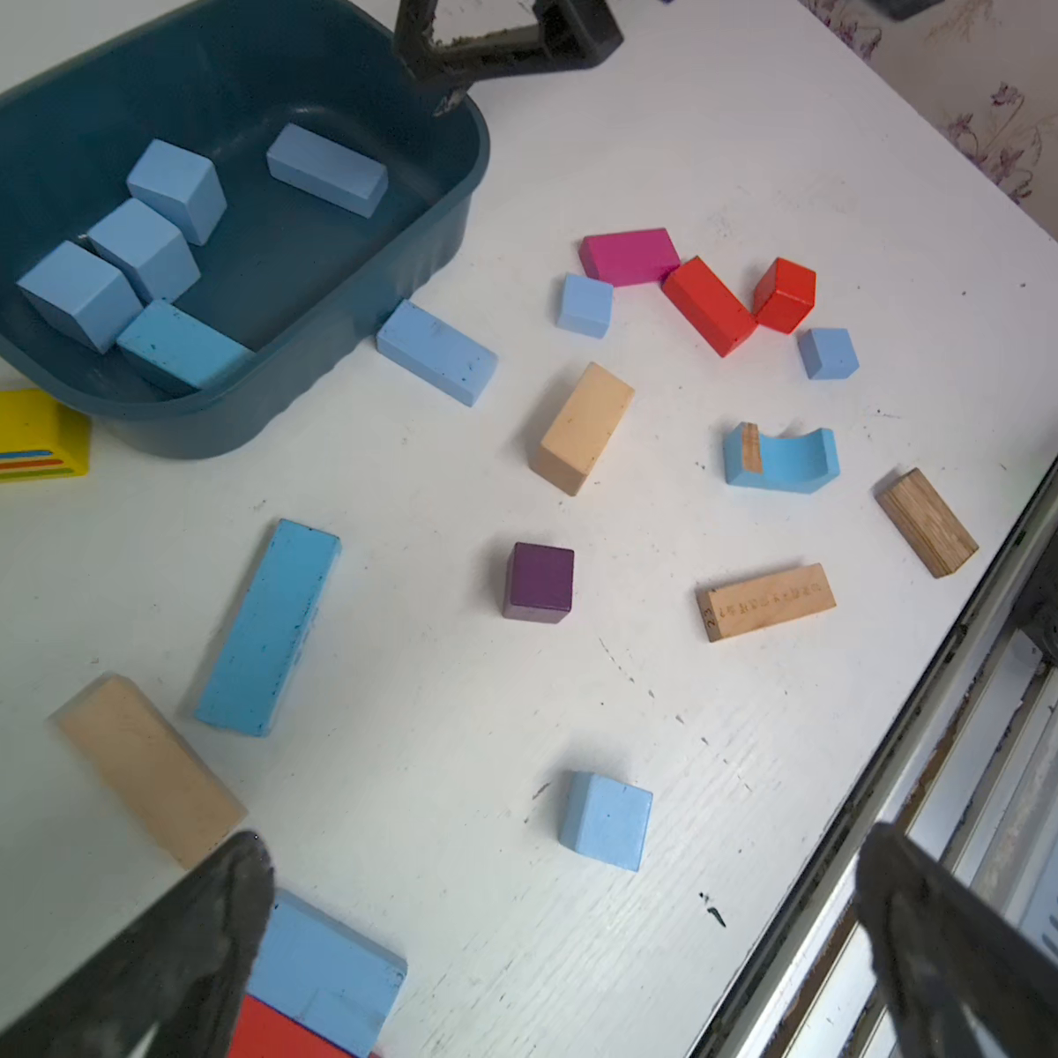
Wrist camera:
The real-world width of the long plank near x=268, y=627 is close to 3.2 centimeters.
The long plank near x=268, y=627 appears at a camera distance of 26.1 centimeters.
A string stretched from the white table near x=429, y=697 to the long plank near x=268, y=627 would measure 7.7 centimeters.
